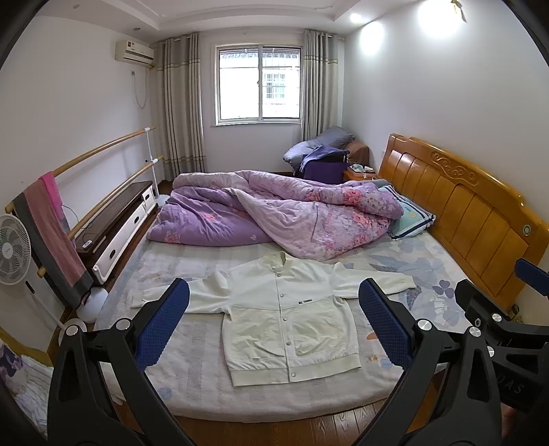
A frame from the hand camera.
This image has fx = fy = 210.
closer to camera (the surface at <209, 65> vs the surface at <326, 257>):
surface at <326, 257>
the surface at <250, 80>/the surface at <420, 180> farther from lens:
surface at <250, 80>
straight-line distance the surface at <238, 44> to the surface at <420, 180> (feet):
10.3
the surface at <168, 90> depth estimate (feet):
8.2
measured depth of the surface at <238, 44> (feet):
7.9
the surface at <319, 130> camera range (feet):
10.3
